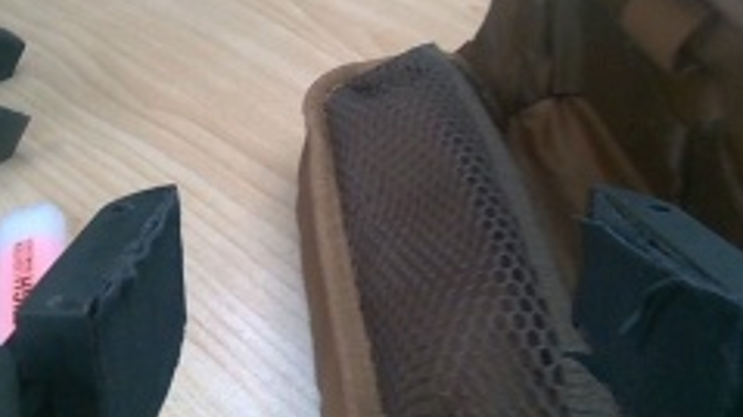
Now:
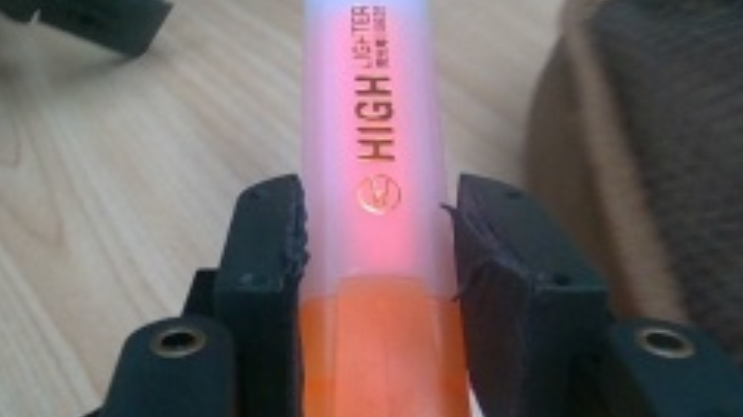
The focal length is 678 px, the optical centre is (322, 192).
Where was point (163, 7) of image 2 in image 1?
[22, 119]
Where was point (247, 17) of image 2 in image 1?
[97, 122]
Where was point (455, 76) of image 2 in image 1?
[256, 154]
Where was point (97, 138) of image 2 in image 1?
out of view
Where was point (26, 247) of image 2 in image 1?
out of view
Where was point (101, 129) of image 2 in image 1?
out of view
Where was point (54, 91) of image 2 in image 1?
out of view
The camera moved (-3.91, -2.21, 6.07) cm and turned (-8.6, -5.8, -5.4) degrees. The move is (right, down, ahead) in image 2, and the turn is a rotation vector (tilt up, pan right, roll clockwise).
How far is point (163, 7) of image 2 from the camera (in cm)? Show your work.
In image 1: (22, 119)
Lens distortion: small
Corrected for the turn = (22, 119) rotated by (8.6, 5.8, 5.4) degrees = (106, -6)
Shift in x = 106 - 163 = -57 px
Pixels from centre = 106 - 322 = -216 px
Depth = (focal length * move right - pixels from centre * move ahead) / shift = (678 * (-3.91) - (-216) * 6.07) / (-57) = (-2650.98 - (-1311.12)) / (-57) = -1339.86 / (-57) = 23.5 cm
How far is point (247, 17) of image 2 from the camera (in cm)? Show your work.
In image 1: (97, 122)
Lens distortion: small
Corrected for the turn = (97, 122) rotated by (8.6, 5.8, 5.4) degrees = (178, 2)
Shift in x = 178 - 247 = -69 px
Pixels from centre = 178 - 322 = -144 px
Depth = (focal length * move right - pixels from centre * move ahead) / shift = (678 * (-3.91) - (-144) * 6.07) / (-69) = (-2650.98 - (-874.08)) / (-69) = -1776.9 / (-69) = 25.8 cm
